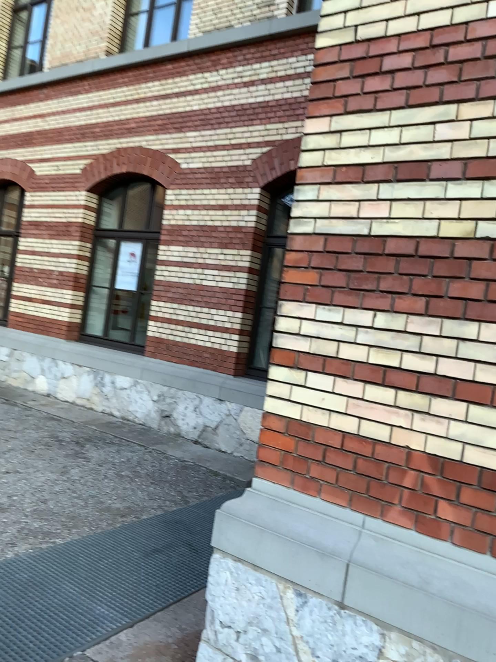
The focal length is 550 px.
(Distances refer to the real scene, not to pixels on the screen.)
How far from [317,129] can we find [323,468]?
1389mm

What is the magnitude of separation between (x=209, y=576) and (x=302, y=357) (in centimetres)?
100

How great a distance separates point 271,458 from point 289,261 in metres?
0.83

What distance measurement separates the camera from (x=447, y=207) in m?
1.99

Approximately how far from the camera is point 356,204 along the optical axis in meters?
2.18

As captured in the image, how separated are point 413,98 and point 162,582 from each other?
2.99m

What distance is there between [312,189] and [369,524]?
134cm

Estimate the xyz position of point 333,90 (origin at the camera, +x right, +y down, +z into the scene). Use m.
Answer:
(0.36, -0.97, 2.28)

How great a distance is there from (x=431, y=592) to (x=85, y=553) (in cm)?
258

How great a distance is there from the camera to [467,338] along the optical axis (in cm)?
192

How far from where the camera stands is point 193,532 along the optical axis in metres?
4.25

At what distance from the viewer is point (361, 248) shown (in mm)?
2154

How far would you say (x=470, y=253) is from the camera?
194cm

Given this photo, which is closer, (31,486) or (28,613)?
(28,613)

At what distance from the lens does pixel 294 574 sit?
2.07 m

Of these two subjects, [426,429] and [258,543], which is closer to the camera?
[426,429]

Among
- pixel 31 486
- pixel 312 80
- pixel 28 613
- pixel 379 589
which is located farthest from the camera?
pixel 31 486

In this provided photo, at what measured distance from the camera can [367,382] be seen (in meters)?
2.10

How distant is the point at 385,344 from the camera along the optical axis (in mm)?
2072

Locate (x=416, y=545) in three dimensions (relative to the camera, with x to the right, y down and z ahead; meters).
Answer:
(0.60, 0.78, 1.94)

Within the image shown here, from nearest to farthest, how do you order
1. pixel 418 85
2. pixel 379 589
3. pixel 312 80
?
pixel 379 589 → pixel 418 85 → pixel 312 80

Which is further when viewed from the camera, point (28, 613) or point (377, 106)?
point (28, 613)

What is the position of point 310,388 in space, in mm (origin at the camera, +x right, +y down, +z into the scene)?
(255, 260, 2230)
